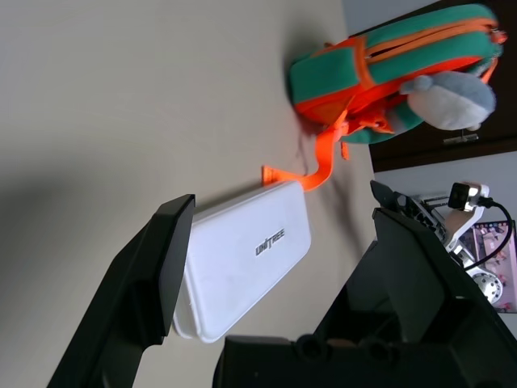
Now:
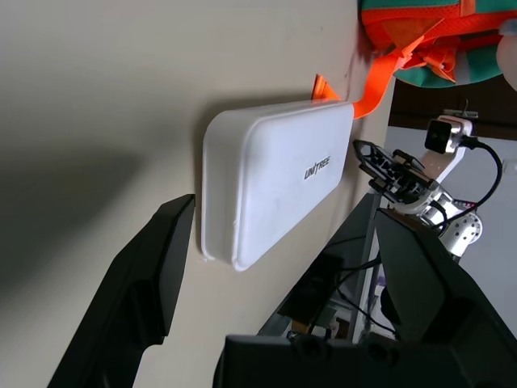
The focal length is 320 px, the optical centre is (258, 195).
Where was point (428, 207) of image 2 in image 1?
hidden
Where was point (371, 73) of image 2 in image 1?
[317, 147]
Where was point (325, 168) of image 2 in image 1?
[282, 239]
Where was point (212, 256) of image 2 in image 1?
[185, 334]
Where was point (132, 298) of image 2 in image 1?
on the gripper
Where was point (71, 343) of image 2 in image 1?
on the gripper
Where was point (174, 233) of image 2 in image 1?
on the gripper
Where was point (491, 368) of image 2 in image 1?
on the gripper
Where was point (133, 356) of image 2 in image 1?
on the gripper
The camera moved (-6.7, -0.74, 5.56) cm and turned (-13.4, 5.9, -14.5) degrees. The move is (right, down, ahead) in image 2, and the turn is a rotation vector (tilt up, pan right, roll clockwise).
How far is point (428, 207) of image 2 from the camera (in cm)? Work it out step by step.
Same point in image 1: hidden, so can't triangulate
Depth ~ 45.8 cm
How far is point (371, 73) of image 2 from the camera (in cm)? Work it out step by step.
Same point in image 1: (317, 147)
Lens distortion: small
Corrected for the turn = (317, 147) rotated by (13.4, -5.9, 14.5) degrees = (306, 82)
Parallax in x = 306 - 371 = -65 px
Pixels from centre = 306 - 258 = 48 px
Depth = (focal length * move right - pixels from centre * move ahead) / parallax = (320 * (-6.7) - 48 * 5.56) / (-65) = (-2144 - 266.88) / (-65) = -2410.88 / (-65) = 37.1 cm
